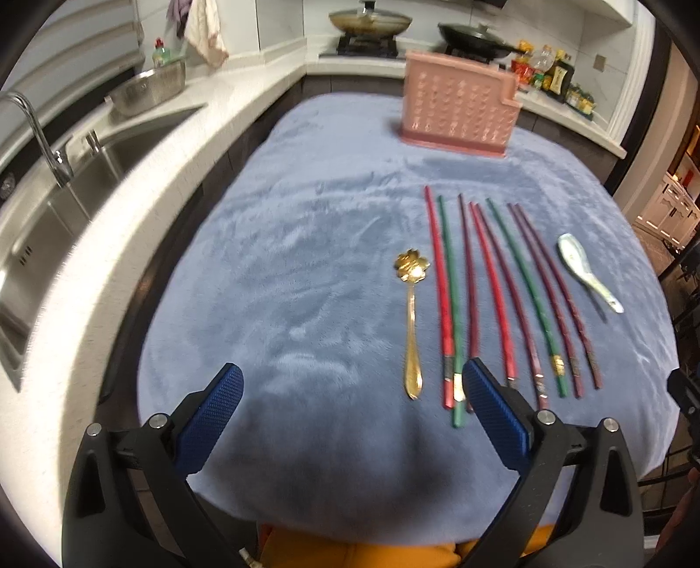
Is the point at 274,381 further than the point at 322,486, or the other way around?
the point at 274,381

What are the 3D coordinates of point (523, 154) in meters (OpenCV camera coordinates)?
(0.317, -0.235, 0.376)

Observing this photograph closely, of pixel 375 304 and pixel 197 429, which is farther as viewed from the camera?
pixel 375 304

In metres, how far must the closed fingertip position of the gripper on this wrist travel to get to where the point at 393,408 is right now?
0.070

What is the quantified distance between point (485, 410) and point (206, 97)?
0.695 m

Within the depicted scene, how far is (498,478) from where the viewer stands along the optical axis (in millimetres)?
133

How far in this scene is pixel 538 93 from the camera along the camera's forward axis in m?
0.728

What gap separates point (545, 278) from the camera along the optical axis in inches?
8.84

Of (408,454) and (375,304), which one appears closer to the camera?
(408,454)

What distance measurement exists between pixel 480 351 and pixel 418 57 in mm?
358

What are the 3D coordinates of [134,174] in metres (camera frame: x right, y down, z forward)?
(-0.292, -0.148, 0.255)

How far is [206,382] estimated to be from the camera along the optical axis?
0.571ft

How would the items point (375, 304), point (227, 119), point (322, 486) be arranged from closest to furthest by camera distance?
point (322, 486), point (375, 304), point (227, 119)

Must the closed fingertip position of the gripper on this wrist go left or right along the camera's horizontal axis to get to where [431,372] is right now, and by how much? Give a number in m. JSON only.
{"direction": "right", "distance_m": 0.059}

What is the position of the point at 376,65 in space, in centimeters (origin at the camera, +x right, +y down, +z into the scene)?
(7.6, -64.6, 60.0)

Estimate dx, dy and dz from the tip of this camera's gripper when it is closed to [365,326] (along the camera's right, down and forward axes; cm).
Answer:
(1.1, -0.2, 7.2)

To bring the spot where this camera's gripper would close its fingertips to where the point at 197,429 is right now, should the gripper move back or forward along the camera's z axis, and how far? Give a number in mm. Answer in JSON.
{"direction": "back", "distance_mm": 64}

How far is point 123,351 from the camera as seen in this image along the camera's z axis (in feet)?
0.601

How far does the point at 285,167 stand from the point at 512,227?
0.963ft

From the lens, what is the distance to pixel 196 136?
303 mm

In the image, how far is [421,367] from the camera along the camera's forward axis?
0.185 m

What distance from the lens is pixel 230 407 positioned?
0.095m

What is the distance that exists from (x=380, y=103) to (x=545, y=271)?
18.58 inches

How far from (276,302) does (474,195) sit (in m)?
0.260

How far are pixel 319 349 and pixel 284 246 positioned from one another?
0.337 ft

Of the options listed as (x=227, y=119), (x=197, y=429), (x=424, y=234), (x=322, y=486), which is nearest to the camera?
(x=197, y=429)

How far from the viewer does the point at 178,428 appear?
0.061m
